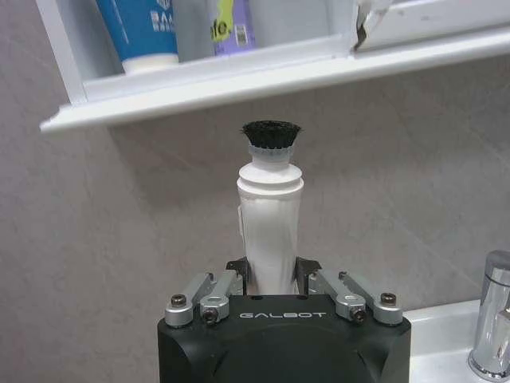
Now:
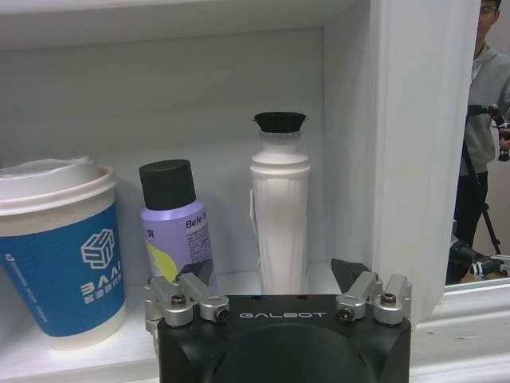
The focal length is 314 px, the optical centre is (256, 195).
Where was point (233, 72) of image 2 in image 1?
out of view
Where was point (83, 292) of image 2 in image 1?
[150, 16]
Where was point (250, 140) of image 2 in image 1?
out of view
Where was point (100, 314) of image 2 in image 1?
[162, 42]
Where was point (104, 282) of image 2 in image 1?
[164, 17]
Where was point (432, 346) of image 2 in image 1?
[401, 26]
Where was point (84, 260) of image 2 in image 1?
out of view
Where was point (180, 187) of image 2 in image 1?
out of view
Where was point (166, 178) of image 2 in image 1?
out of view
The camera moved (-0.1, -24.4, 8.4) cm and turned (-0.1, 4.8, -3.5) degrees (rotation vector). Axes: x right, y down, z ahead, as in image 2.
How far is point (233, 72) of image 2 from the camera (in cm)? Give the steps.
In image 1: out of view, so can't triangulate
Depth ≈ 24.7 cm
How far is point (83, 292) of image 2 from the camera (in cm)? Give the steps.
In image 1: (150, 16)
Lens distortion: small
Corrected for the turn = (150, 16) rotated by (0.1, -4.8, 3.5) degrees = (131, 3)
Disparity in y = 3 − 292 = -289 px
Pixels from centre = 3 − 195 = -192 px
Depth = (focal length × move down − pixels from centre × move ahead) ÷ disparity = (314 × (-24.4) − (-192) × 8.4) ÷ (-289) = (-7661.6 − (-1612.8)) ÷ (-289) = -6048.8 ÷ (-289) = 20.9 cm
